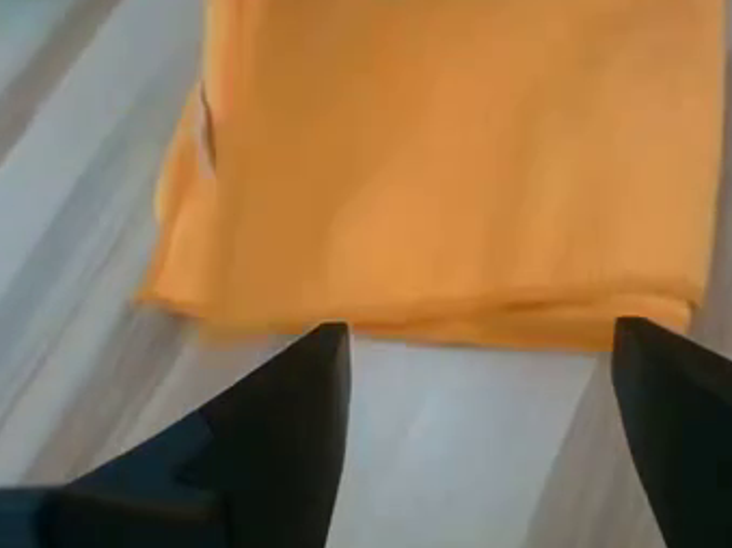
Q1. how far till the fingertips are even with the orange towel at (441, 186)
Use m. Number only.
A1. 0.126

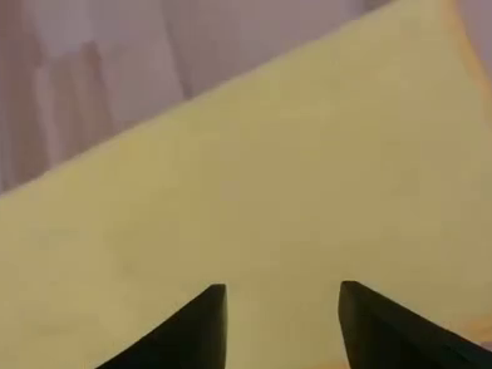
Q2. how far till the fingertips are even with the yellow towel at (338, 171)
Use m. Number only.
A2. 0.078

